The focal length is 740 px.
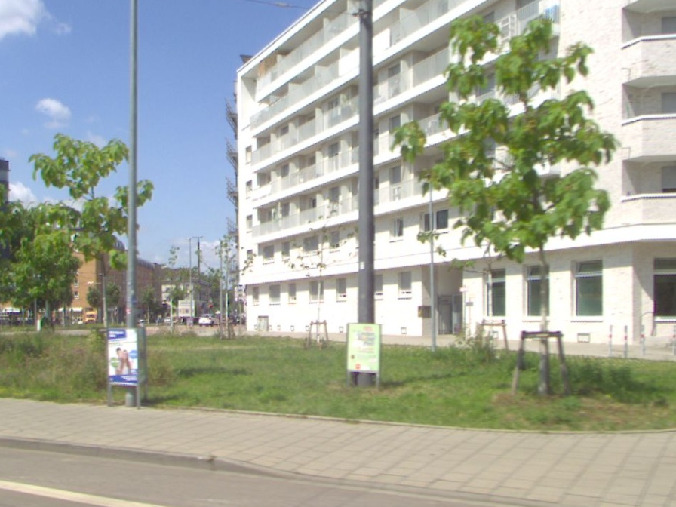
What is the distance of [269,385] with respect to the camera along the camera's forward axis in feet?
46.9

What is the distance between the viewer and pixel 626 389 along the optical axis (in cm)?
1372

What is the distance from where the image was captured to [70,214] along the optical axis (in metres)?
15.9

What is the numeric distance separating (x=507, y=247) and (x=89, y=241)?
29.7 feet

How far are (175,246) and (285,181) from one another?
11002 millimetres

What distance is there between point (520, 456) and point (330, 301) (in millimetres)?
42114

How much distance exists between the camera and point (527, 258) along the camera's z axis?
1074cm

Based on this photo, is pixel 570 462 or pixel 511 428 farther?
pixel 511 428

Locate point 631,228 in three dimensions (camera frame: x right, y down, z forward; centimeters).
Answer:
(1080, -81, 2882)

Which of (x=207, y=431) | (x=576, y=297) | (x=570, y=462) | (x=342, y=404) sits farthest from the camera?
(x=576, y=297)

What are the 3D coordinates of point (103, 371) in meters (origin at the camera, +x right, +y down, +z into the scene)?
(-4.41, 2.11, 13.45)

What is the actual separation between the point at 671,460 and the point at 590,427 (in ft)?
6.45

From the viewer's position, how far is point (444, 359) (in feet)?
68.3

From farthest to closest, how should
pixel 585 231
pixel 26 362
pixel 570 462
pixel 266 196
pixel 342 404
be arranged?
1. pixel 266 196
2. pixel 26 362
3. pixel 342 404
4. pixel 585 231
5. pixel 570 462

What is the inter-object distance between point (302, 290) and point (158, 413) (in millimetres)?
42858

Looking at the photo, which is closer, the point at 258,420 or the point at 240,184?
the point at 258,420

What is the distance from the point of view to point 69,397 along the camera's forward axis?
12.3 metres

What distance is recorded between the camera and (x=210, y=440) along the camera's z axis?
29.5ft

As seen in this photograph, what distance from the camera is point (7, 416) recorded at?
35.8 ft

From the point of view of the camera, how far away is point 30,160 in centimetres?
1513

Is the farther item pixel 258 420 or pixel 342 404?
pixel 342 404

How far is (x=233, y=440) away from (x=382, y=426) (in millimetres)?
2163

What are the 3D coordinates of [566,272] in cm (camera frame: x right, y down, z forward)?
(950, 85, 3217)
